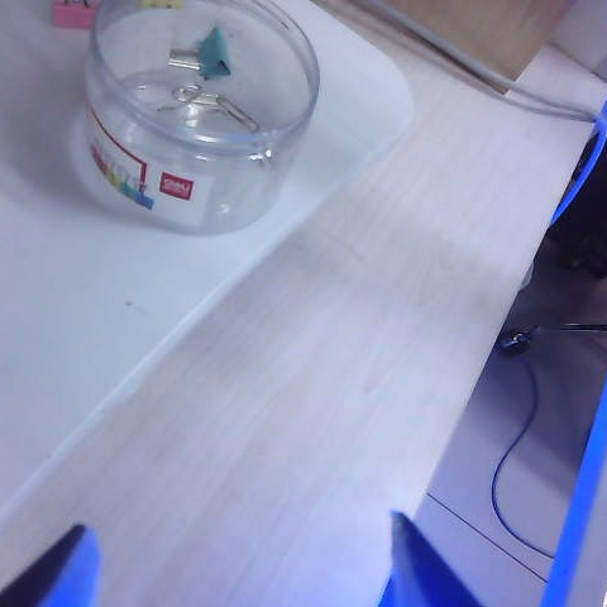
**to point at the box located at (199, 114) how must the gripper move in left right and up down
Reply in plain English.**
Needs 4.7 centimetres left and 1.9 centimetres up to point at the box located at (199, 114).

**wrist view, fingers at the teal clip located at (215, 51), up or down? Tell me briefly.**
Up, in the image.

**Check: the teal clip located at (215, 51) lies to the left of the end effector?**
yes

